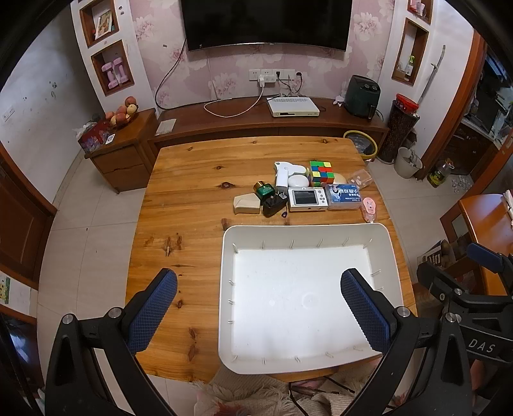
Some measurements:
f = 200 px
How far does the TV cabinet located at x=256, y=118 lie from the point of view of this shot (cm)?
around 113.4cm

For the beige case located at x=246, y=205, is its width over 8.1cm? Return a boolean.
false

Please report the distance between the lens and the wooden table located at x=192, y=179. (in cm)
around 49.7cm

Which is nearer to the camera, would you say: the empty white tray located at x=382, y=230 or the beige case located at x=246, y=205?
the empty white tray

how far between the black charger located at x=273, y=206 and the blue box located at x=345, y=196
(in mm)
around 172mm

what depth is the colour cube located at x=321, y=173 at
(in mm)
around 434mm

